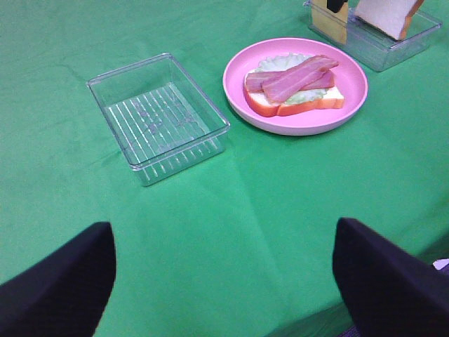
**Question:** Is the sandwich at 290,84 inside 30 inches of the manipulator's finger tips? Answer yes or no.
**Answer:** yes

